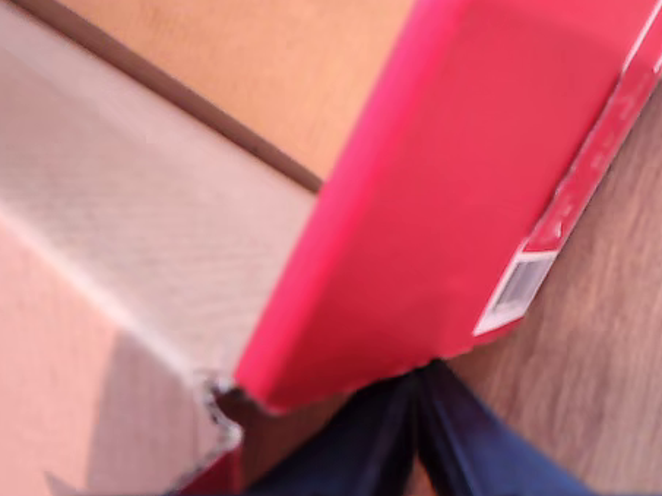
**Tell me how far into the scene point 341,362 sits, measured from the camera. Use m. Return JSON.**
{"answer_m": 0.093}

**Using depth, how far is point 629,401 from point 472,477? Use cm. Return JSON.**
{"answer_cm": 9.5}

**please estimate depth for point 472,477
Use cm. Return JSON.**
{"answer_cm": 8.2}

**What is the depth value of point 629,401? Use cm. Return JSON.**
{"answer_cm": 15.9}

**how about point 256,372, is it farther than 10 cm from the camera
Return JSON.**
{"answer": false}

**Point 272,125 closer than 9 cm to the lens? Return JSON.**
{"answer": false}

